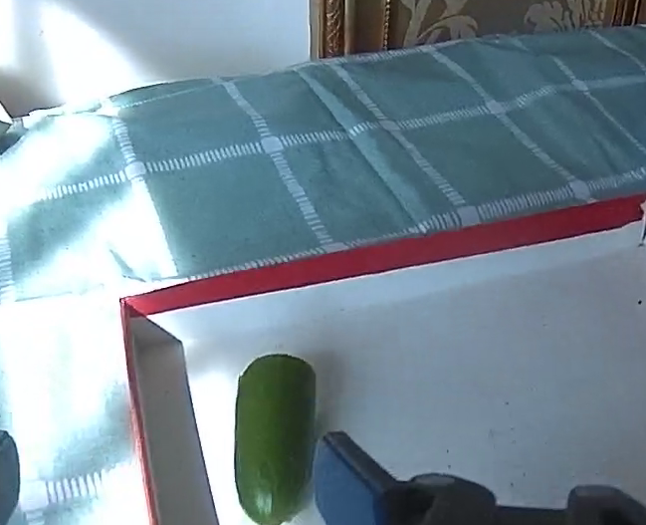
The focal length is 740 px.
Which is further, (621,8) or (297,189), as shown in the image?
(621,8)

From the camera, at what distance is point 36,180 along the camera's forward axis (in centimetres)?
44.1

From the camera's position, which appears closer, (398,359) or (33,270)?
(398,359)

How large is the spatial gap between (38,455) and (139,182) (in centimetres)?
19.5

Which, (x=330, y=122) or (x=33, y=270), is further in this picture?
(x=330, y=122)

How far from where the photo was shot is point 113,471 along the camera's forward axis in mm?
303

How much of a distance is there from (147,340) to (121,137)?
182mm

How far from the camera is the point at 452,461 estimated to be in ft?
1.043

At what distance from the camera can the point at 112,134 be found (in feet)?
1.575

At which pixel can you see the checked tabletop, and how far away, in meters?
[293, 151], 0.479 meters

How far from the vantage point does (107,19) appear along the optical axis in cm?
63.4

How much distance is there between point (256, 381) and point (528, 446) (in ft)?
0.423

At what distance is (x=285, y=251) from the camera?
1.356ft

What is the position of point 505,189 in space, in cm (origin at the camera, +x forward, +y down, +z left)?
(46.1, -4.5, -11.7)

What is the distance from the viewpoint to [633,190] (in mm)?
475

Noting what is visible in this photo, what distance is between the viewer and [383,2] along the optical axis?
627 mm

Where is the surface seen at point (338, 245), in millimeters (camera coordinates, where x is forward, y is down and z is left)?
(420, -10, -9)

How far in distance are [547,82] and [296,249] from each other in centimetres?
27.8
